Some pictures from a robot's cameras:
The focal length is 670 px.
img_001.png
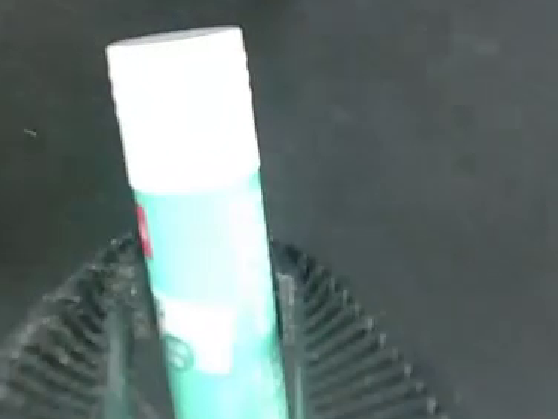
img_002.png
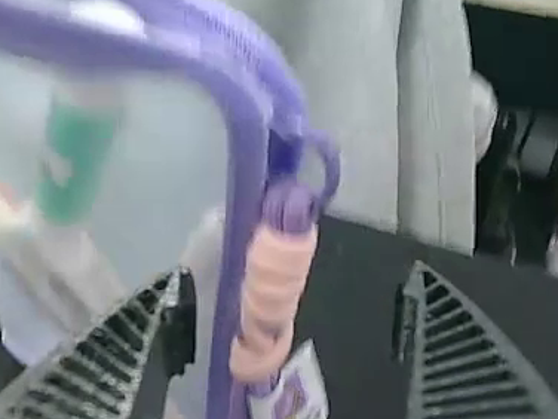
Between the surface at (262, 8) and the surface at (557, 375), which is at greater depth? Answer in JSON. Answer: {"estimate": "surface at (262, 8)"}
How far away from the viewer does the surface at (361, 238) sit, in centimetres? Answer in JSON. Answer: {"estimate_cm": 40.0}
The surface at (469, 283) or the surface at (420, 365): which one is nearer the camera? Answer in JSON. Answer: {"estimate": "surface at (420, 365)"}
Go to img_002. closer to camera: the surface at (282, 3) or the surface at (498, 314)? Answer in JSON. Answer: {"estimate": "surface at (498, 314)"}
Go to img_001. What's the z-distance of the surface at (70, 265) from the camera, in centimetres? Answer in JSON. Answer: {"estimate_cm": 18.4}
